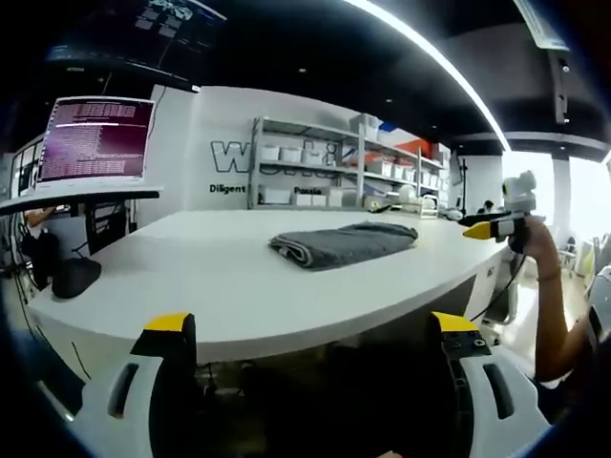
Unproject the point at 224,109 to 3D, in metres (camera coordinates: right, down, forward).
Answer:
(-1.272, -1.781, 2.451)

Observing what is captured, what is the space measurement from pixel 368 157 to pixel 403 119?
50.74 inches

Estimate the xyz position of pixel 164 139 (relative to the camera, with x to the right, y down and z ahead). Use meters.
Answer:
(-1.936, -1.181, 1.988)

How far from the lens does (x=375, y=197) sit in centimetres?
309.2

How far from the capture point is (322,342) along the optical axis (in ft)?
0.540

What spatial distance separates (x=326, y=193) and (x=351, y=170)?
0.535 m

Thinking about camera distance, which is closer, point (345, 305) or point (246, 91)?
point (345, 305)

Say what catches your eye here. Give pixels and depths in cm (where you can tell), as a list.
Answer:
- grey folded towel [342,242]: 36.4 cm
- monitor [95,138]

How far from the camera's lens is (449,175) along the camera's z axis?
174.91 inches

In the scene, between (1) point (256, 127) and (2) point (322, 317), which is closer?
(2) point (322, 317)

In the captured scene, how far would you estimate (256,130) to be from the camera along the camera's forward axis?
2592 mm

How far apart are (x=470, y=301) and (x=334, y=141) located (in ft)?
10.995

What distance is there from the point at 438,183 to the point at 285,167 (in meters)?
3.472

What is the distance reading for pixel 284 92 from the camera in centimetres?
278.2

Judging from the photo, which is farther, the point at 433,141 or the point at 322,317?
the point at 433,141

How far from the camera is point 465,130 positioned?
340.3 cm

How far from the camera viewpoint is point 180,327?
7.8 cm

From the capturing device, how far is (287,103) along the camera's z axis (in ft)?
9.369
